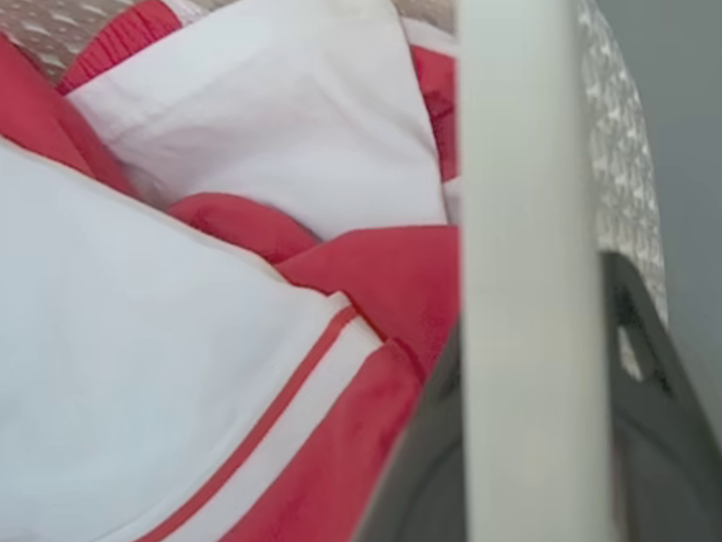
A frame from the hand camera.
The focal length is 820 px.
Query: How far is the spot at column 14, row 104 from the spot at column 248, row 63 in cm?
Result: The segment joining the spot at column 14, row 104 and the spot at column 248, row 63 has a length of 6 cm.
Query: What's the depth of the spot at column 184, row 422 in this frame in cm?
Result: In this image, the depth of the spot at column 184, row 422 is roughly 20 cm.
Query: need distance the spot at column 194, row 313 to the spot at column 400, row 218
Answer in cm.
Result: The distance from the spot at column 194, row 313 to the spot at column 400, row 218 is 5 cm.
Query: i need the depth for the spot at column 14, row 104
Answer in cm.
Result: The range from the camera to the spot at column 14, row 104 is 22 cm.
